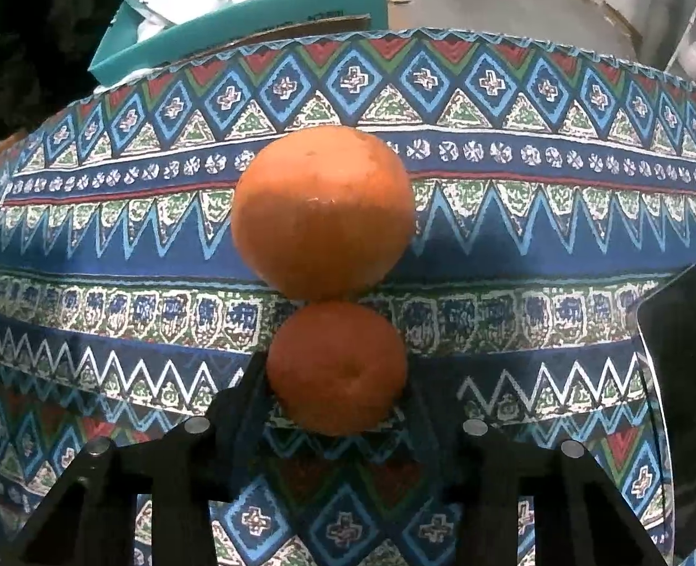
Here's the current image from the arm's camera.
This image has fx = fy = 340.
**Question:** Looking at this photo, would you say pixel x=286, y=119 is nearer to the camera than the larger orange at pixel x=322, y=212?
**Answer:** No.

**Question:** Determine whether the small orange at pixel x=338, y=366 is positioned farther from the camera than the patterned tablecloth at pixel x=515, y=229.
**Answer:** No.

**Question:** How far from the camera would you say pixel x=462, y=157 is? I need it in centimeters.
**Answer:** ~14.9 centimeters.

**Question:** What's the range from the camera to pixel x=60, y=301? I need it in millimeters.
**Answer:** ~143 millimeters.

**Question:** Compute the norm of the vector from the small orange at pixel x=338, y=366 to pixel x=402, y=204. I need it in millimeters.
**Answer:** ~53 millimeters.

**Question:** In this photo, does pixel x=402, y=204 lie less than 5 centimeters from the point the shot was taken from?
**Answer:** No.

